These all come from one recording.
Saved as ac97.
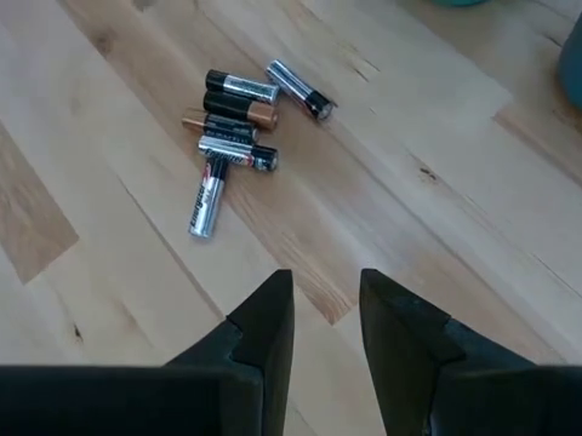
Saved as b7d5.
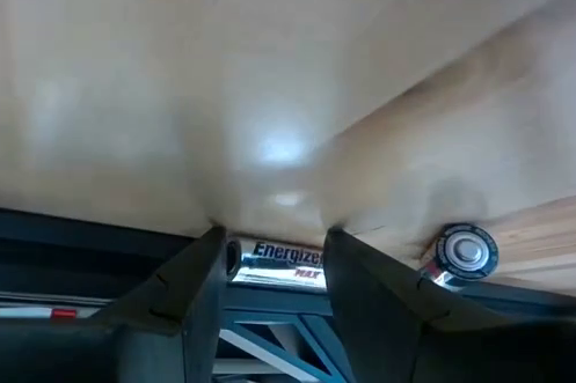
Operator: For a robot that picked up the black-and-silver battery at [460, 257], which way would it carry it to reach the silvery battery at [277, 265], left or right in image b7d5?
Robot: left
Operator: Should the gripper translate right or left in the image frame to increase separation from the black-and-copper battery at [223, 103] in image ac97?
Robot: right
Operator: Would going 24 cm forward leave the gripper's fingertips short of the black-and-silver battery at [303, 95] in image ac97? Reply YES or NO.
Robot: NO
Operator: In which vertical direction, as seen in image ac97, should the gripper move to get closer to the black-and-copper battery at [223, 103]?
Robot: up
